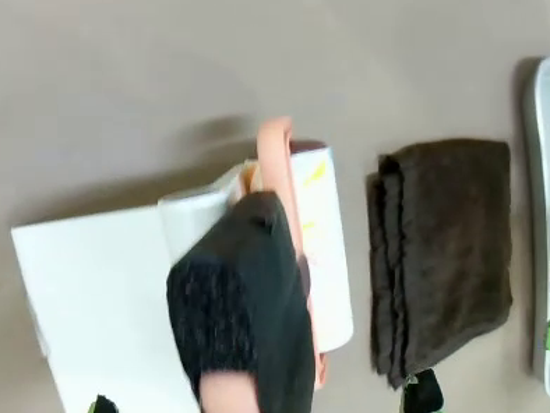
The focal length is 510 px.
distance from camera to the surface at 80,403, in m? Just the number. 0.225
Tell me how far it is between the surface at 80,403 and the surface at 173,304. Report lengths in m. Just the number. 0.151
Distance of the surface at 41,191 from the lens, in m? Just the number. 0.223
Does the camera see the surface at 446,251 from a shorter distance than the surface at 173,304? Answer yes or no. No.
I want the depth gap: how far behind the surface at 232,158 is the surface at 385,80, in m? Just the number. 0.064
